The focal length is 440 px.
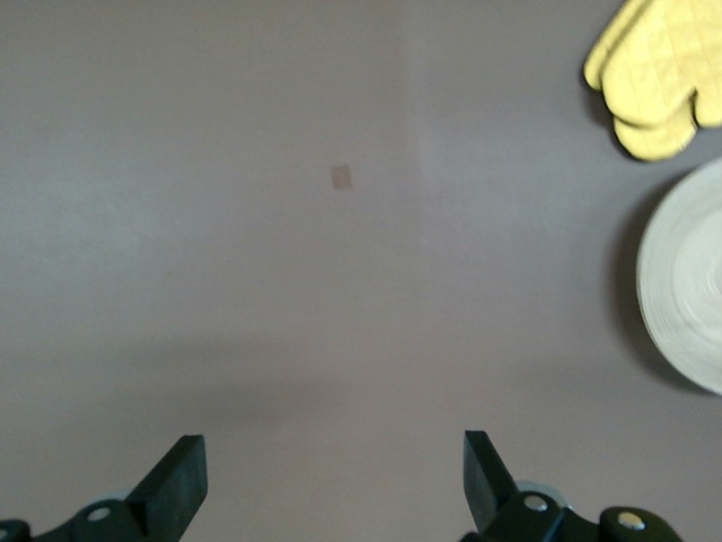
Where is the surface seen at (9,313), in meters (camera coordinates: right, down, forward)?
(-0.458, 0.048, 0.559)

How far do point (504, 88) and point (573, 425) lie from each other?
1.466ft

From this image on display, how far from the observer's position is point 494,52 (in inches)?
21.71

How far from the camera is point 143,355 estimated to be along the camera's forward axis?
563 millimetres

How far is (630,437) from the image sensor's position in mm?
575

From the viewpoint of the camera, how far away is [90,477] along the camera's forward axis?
569mm

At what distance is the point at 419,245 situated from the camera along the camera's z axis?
56.1 cm

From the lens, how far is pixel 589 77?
1.781 ft

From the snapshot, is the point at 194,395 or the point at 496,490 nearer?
the point at 496,490

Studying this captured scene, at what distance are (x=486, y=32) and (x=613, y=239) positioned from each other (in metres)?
0.312

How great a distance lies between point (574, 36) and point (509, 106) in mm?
121

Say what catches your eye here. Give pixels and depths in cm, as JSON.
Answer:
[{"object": "mitt", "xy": [661, 73], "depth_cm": 52.4}]

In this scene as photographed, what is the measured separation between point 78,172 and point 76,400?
29.5 cm

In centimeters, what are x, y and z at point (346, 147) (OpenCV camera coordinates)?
(-2.2, -16.3, 55.4)

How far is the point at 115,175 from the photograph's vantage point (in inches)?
21.77

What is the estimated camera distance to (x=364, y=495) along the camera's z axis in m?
0.574

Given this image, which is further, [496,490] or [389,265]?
[389,265]
